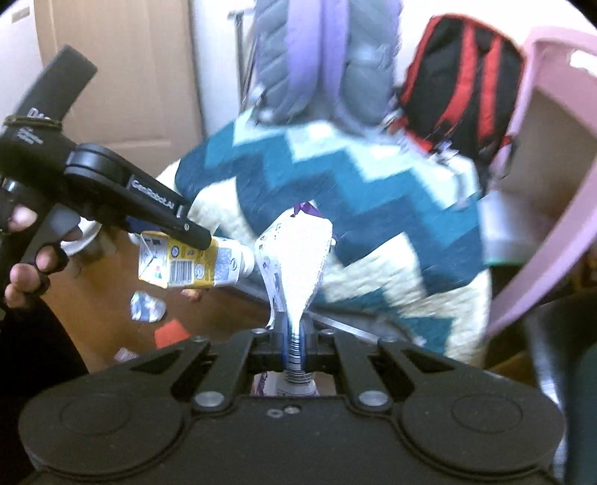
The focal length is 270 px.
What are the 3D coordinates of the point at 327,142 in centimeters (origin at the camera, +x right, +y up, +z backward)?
(7.6, 23.6, -56.9)

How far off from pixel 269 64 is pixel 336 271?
18.93 inches

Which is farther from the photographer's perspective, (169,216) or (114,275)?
(114,275)

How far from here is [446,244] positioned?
0.38 meters

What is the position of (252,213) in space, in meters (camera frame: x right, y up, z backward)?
(-0.063, 0.058, -0.429)

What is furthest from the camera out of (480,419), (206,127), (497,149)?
(206,127)

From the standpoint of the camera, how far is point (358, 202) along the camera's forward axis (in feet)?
1.44

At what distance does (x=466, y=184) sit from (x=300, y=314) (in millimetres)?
543

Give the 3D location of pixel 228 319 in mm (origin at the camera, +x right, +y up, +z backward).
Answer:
(-171, -183, -721)

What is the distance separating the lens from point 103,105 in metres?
0.81

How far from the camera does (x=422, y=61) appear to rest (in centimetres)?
46.8

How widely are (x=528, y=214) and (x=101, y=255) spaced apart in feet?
4.63

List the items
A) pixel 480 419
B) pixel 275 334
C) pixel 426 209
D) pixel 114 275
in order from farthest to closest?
pixel 114 275 → pixel 426 209 → pixel 275 334 → pixel 480 419

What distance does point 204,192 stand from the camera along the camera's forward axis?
45.1 cm

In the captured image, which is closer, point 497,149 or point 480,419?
point 480,419

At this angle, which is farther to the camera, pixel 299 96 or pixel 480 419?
pixel 299 96

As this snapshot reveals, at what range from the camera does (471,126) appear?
1.590 ft

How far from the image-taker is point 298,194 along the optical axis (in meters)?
0.45

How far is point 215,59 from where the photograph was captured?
0.72 meters

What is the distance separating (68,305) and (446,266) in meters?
1.06

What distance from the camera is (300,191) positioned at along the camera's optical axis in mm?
453

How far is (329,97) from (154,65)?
0.62m

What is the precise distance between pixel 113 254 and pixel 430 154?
3.385 ft
